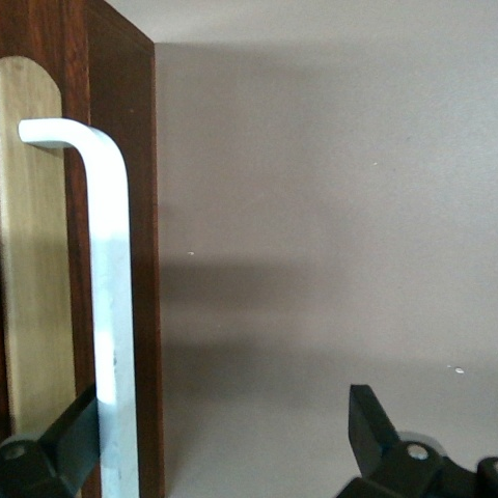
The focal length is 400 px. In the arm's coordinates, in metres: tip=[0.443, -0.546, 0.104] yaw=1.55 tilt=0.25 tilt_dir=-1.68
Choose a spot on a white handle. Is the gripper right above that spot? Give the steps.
White handle: at (53, 132)
Going straight down, the gripper lands at: (283, 333)
Gap right in the image ≈ -0.051 m
Gap up in the image ≈ 0.107 m
Image right, in the arm's axes = (cos(yaw), sin(yaw)) = (cos(1.55), sin(1.55)) = (0.021, 1.000)
Image up, in the arm's axes = (-sin(yaw), cos(yaw)) = (-1.000, 0.021)
Move = gap right × image right + gap up × image up = -0.051 × (0.021, 1.000) + 0.107 × (-1.000, 0.021) = (-0.108, -0.049) m
New position = tip + move = (0.443, -0.546) + (-0.108, -0.049) = (0.335, -0.595) m
Length of the move = √((-0.108)² + (-0.049)²) = 0.119 m
Lined up (within 0.02 m)? 0.119 ≥ 0.02, so no
